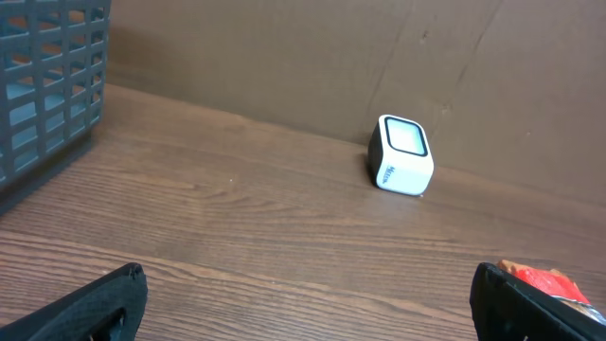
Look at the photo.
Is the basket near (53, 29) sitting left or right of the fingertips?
Left, as far as I can tell.
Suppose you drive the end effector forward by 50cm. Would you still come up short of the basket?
No.
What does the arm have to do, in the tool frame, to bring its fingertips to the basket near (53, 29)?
Shift 21.4cm to the left, 6.6cm up and 21.6cm forward.
